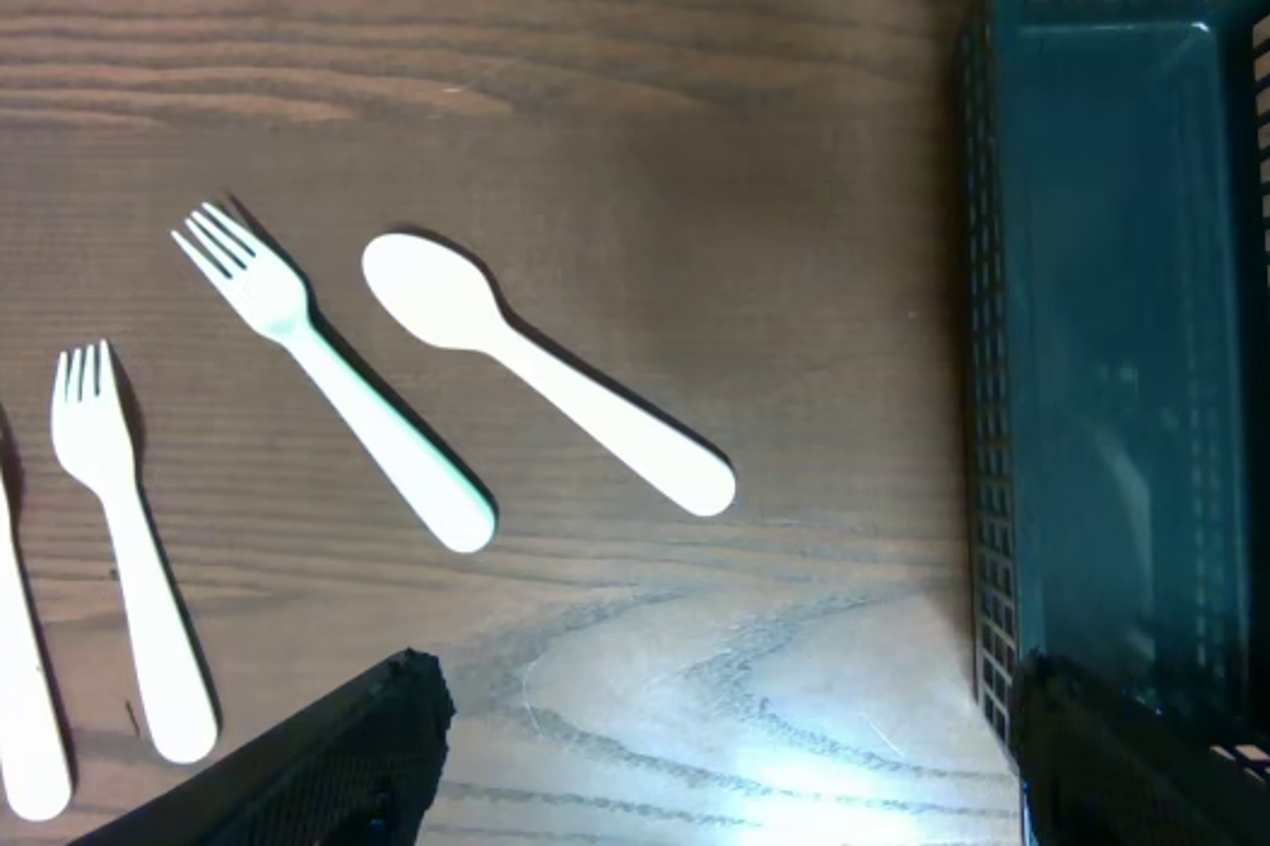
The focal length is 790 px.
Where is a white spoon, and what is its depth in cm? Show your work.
Position in the image: (430, 285)
Edges: (372, 244), (716, 513)
Size in pixels = sqrt((716 - 372)^2 + (513 - 244)^2) = 437 px
Real size: about 16.4 cm
Depth = focal length * real size / size in pixels = 790 * 16.4 / 437 = 29.6 cm
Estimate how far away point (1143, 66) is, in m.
0.292
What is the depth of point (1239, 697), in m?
0.285
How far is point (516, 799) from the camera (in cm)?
29.0
